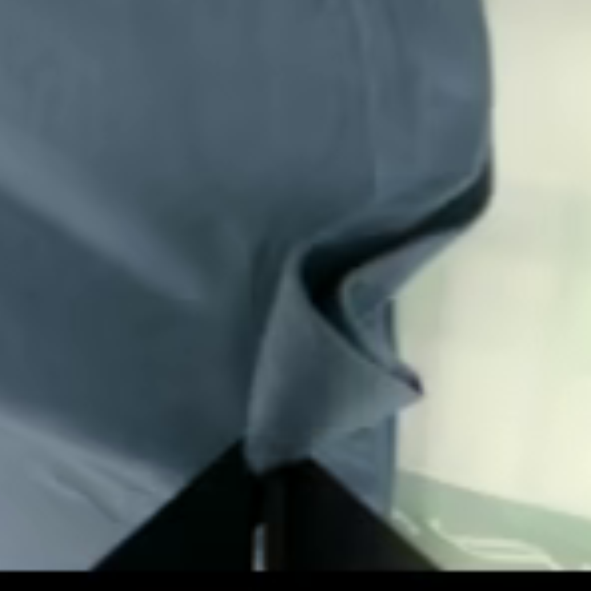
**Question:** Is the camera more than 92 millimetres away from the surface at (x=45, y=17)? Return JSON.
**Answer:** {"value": true}

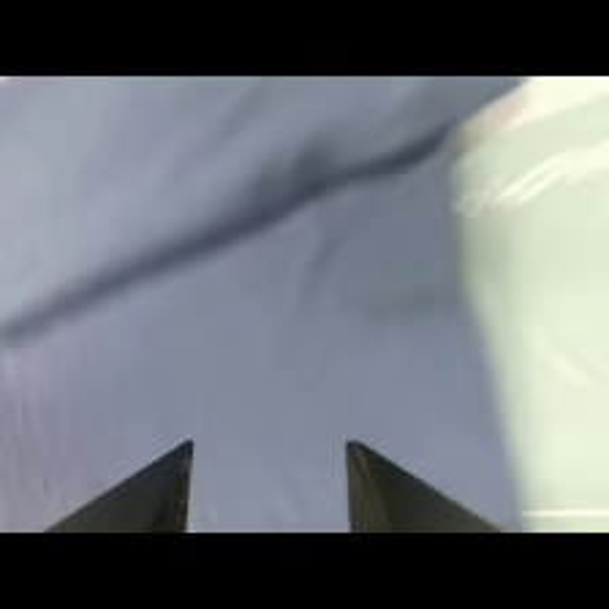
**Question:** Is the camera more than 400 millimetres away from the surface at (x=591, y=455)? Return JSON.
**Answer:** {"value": false}

